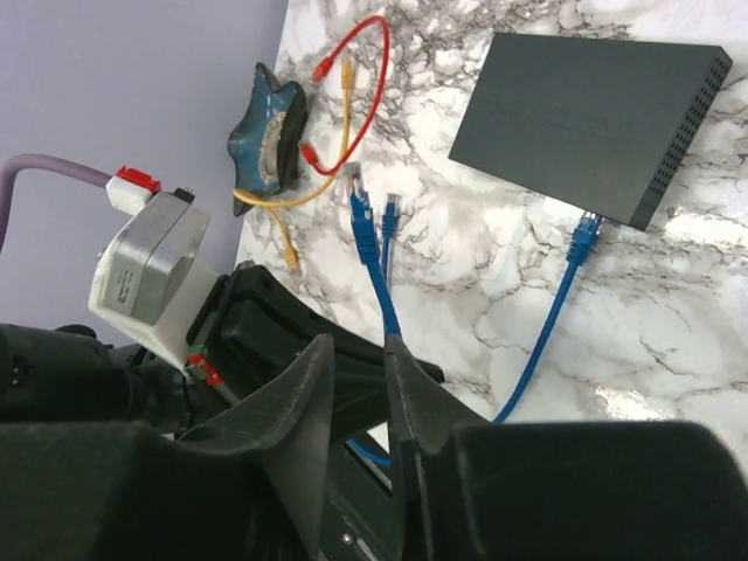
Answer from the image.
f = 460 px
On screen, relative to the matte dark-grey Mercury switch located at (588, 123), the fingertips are lower.
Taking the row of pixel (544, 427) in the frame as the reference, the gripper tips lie above it.
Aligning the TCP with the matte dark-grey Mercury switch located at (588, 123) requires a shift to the right.
